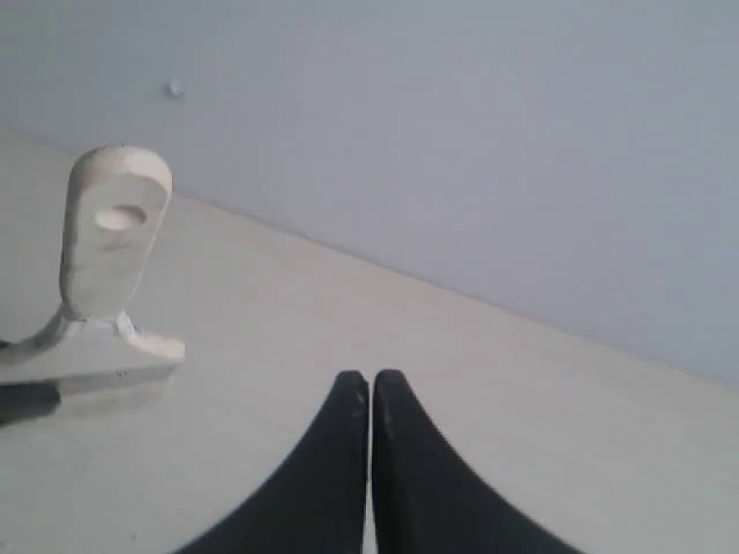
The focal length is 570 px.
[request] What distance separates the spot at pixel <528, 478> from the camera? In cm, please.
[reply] 45.2 centimetres
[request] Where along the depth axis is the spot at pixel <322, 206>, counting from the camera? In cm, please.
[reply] 58.9 centimetres
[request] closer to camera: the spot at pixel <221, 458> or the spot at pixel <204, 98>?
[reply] The spot at pixel <221, 458>
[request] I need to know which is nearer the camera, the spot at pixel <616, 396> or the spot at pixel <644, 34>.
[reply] The spot at pixel <644, 34>
